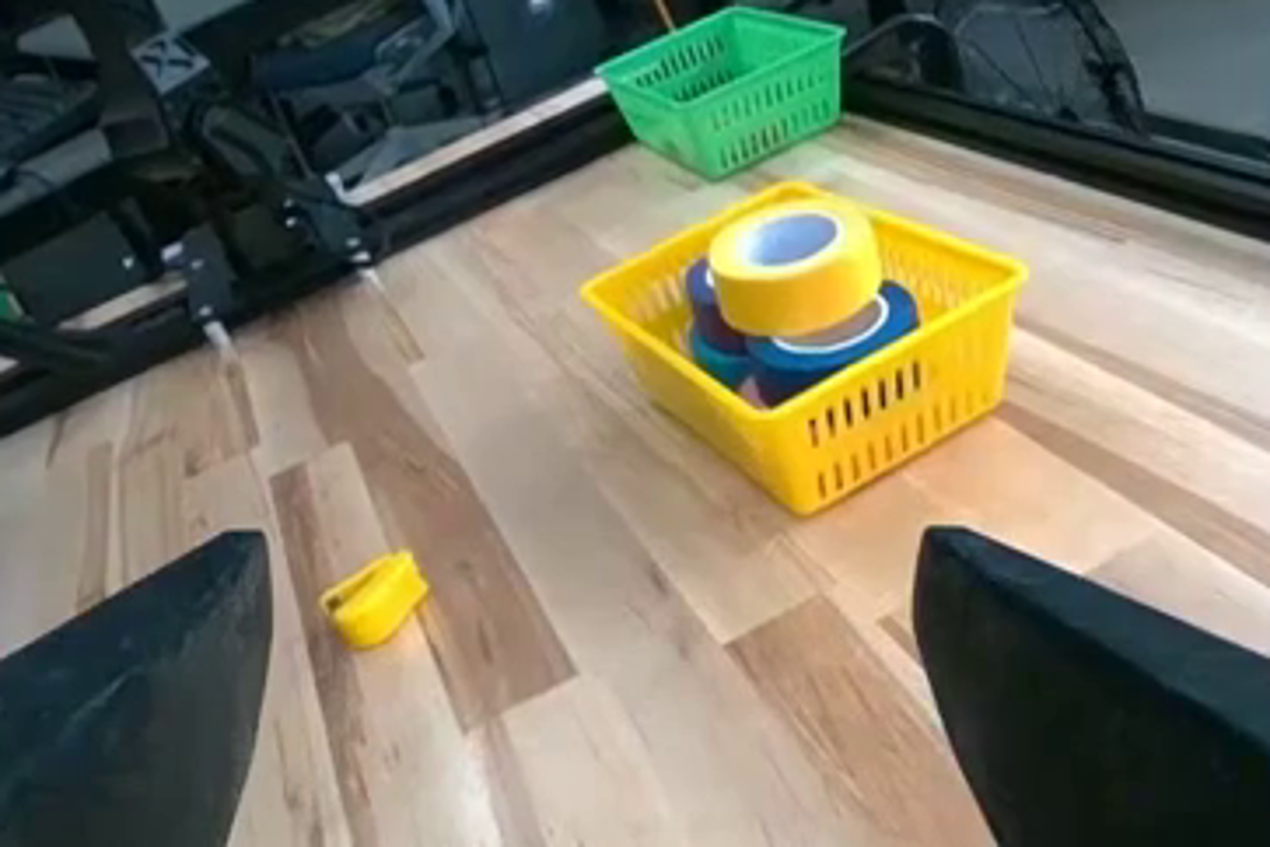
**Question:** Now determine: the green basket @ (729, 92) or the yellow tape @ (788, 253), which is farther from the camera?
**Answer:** the green basket

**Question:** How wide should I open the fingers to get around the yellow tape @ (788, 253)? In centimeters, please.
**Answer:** 5.7 cm

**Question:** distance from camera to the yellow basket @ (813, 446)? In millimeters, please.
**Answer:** 383 mm

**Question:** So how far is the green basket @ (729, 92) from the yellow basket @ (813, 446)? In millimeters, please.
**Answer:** 340 mm

